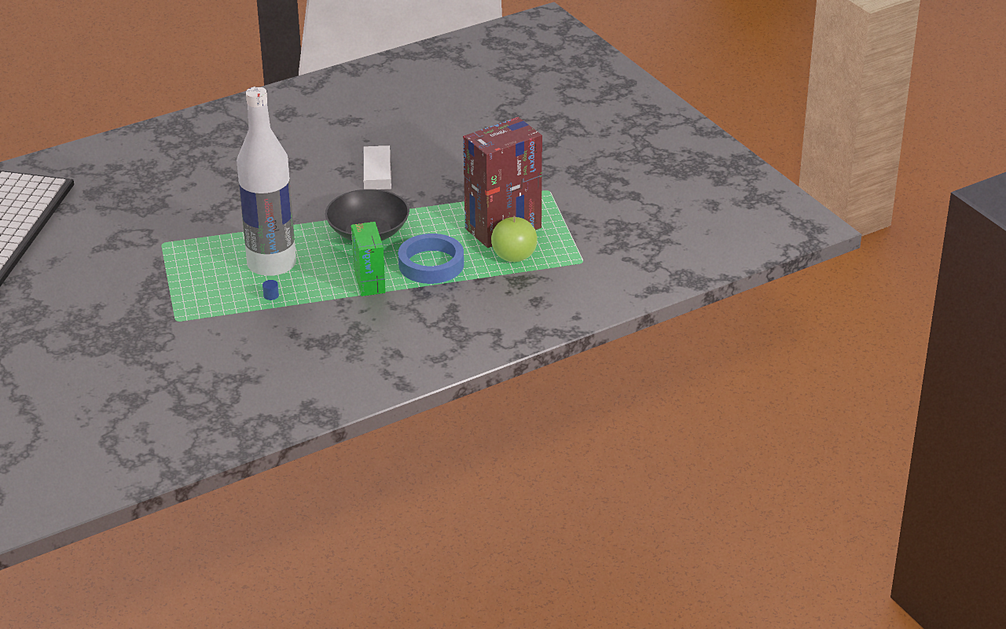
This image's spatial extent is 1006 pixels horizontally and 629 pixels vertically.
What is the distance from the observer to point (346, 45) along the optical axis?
4.380m

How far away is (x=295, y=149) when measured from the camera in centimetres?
337.3

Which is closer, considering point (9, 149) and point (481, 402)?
point (481, 402)

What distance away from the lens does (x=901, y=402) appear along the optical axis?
13.481 ft

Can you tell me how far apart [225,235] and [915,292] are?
6.013 ft

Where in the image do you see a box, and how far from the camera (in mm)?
[368,259], 2996 mm

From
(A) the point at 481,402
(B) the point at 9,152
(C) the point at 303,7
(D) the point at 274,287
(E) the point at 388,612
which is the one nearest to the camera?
(D) the point at 274,287

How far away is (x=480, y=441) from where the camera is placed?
4017 mm

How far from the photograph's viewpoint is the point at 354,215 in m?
3.197

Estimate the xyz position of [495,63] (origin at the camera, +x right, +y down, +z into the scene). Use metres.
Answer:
(-0.013, -0.450, 3.605)

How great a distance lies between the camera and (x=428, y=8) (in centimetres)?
451.7

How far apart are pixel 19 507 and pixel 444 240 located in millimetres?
802

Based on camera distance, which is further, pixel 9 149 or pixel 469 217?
pixel 9 149

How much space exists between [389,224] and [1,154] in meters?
2.023

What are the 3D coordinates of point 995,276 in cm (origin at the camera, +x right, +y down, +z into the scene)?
(75.8, -5.9, 310.2)

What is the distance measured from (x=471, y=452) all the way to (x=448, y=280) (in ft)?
3.217

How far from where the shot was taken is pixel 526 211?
3142 mm

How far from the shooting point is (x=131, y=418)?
2805 millimetres
